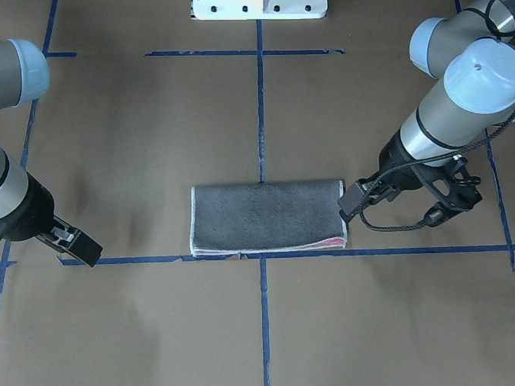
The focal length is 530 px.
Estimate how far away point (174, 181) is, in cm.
88.0
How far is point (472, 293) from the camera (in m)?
0.820
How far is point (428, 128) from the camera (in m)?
0.610
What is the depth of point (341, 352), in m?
0.780
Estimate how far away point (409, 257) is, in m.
0.842
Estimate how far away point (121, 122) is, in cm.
92.1
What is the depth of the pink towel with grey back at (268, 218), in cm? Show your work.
Opposite edges: (266, 184), (269, 252)
Actual size ≈ 11.4 cm
Size in the image = √((269 − 266)² + (252 − 184)²) = 68 px
Depth = focal length × actual size ÷ size in the image = 530 × 11.4 ÷ 68 = 88.9 cm
